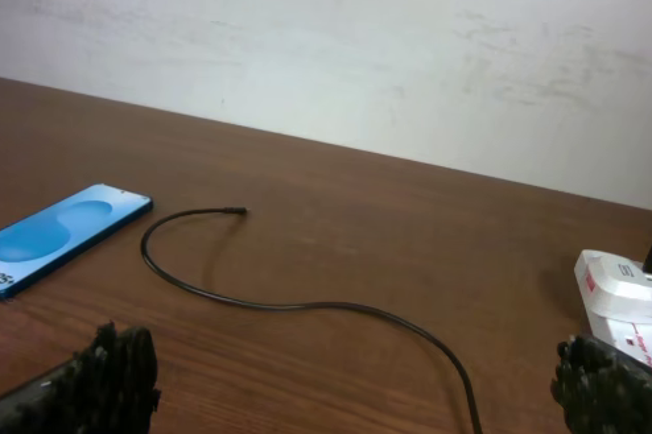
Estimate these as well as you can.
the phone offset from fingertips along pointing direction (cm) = 20.5
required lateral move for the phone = left
